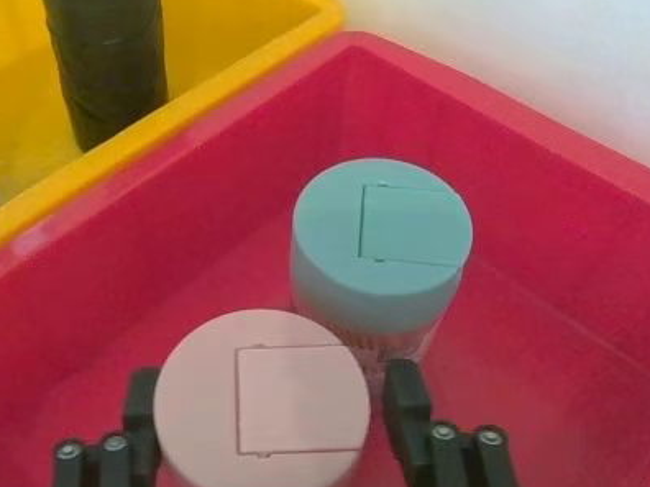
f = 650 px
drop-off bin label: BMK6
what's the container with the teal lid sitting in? it's sitting in a red tray.
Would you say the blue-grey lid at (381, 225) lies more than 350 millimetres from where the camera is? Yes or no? No
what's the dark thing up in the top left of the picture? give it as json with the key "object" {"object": "black cylinder"}
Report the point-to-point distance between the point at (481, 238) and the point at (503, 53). 75 millimetres
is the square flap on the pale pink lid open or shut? the flap is shut.
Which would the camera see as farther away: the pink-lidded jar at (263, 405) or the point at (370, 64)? The point at (370, 64)
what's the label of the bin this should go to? bin BMK6
